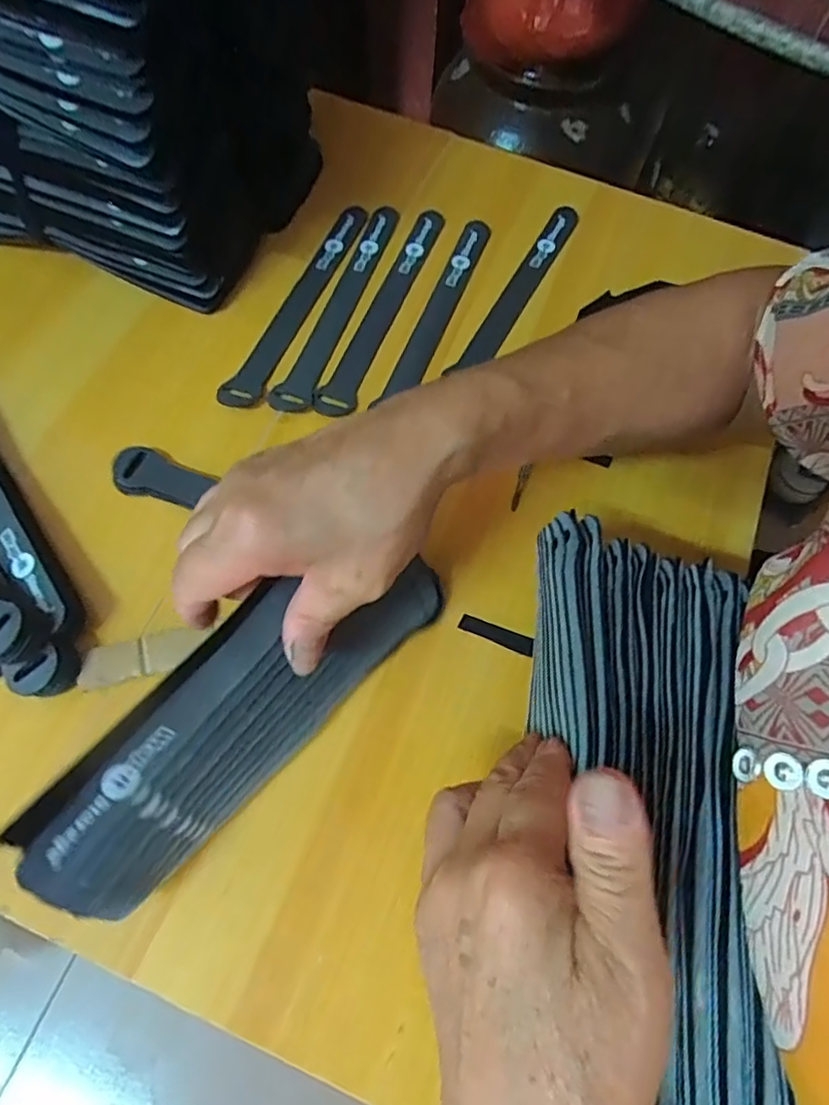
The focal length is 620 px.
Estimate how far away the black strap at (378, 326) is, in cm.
41.9
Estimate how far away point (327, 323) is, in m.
0.411
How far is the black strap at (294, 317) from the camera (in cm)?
41.5
